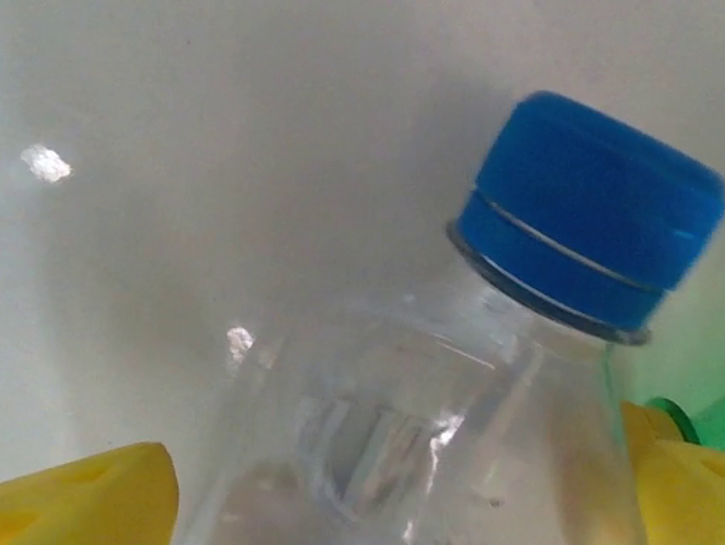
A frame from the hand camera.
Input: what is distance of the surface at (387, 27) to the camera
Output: Roughly 9.4 cm.
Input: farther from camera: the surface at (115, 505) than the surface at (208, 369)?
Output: Nope.
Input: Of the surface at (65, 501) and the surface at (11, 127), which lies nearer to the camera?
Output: The surface at (65, 501).
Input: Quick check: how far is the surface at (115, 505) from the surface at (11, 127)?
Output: Roughly 6.2 cm.
